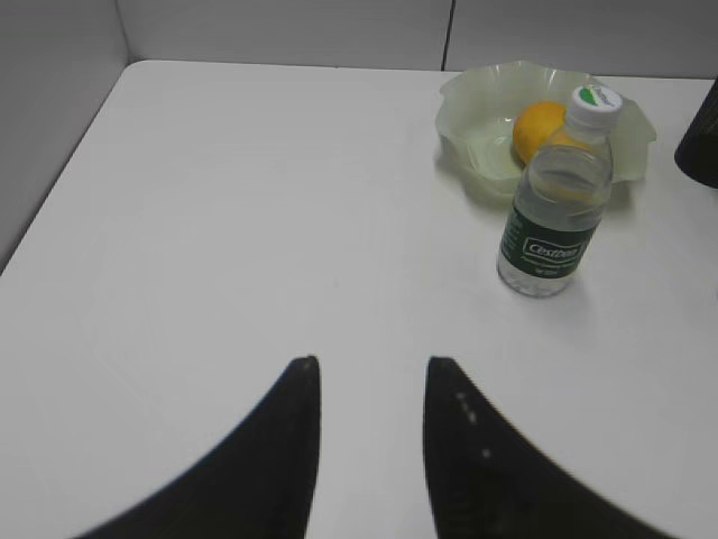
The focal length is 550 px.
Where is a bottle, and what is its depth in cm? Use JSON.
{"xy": [562, 195], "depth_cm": 38.2}
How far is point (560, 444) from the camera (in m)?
0.367
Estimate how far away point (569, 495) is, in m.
0.070
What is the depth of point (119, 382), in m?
0.387
